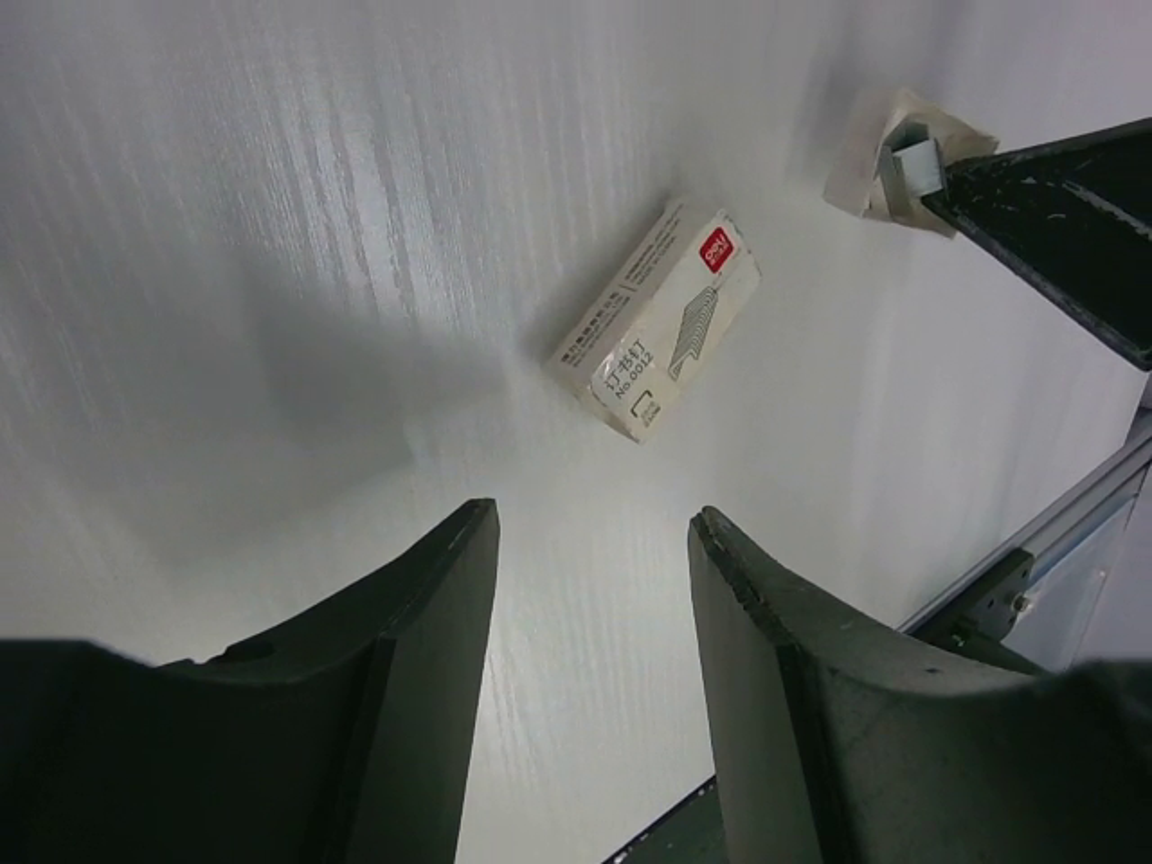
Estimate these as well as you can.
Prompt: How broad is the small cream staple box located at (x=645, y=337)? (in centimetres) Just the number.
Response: 3.1

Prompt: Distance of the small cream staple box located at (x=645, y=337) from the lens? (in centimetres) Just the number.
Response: 16.3

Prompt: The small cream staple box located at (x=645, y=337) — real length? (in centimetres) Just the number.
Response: 5.6

